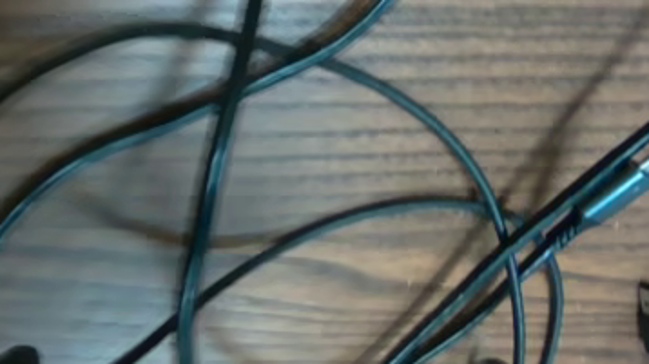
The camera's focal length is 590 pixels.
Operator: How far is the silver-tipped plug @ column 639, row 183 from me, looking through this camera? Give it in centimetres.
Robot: Around 18.3 centimetres.
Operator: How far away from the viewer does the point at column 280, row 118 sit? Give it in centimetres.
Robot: Around 16.5 centimetres.
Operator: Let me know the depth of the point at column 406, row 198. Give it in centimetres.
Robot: Around 18.8 centimetres.
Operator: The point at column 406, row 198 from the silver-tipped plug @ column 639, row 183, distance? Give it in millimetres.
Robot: Around 67 millimetres.
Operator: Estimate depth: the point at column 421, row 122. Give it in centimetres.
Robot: Around 18.2 centimetres.
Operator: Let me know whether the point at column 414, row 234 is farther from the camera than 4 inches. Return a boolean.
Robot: True
